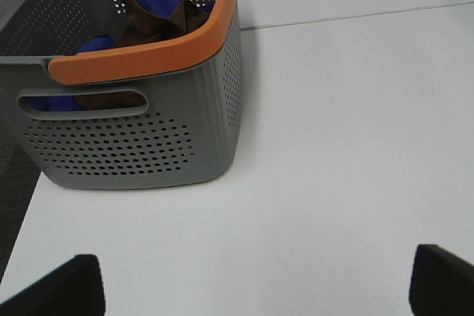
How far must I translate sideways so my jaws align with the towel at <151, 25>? left 11.6 cm
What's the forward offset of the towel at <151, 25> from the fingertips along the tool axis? 40.3 cm
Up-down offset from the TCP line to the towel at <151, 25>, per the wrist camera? up 7.0 cm
